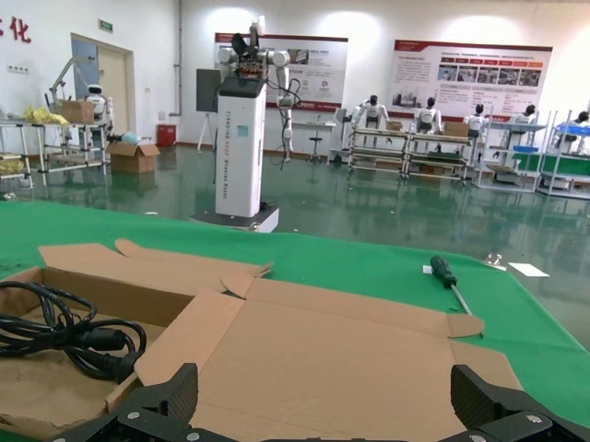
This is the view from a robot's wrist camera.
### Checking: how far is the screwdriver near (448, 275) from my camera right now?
0.64 m

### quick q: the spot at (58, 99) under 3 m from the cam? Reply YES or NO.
NO

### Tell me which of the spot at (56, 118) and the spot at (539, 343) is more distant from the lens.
The spot at (56, 118)

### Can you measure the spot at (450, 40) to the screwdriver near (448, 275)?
6.52 m

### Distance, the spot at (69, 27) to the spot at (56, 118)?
1.74 m

